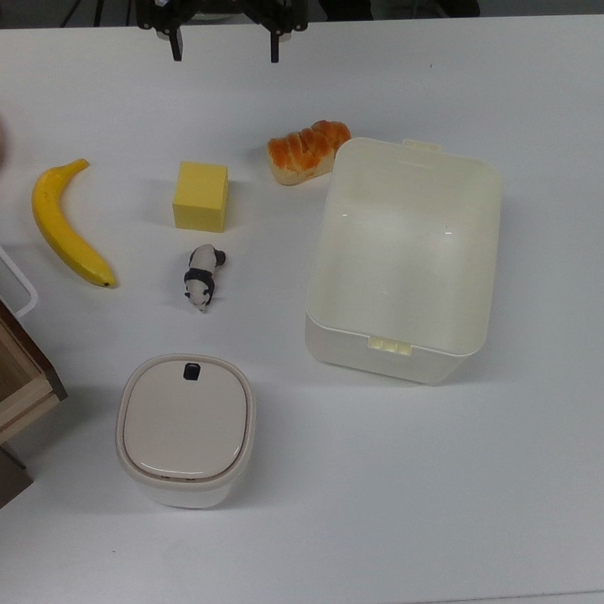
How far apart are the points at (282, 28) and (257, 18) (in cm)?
2.8
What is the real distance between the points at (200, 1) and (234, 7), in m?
0.03
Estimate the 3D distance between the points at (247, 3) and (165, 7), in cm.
8.7
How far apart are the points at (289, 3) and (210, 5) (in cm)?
6.9
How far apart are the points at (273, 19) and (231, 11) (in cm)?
3.8
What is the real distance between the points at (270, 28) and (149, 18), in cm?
10.8
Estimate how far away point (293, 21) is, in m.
0.66
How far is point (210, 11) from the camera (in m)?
0.66
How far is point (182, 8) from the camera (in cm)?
64.7
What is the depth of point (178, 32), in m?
0.70
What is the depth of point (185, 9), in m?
0.65
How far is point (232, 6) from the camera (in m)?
0.64
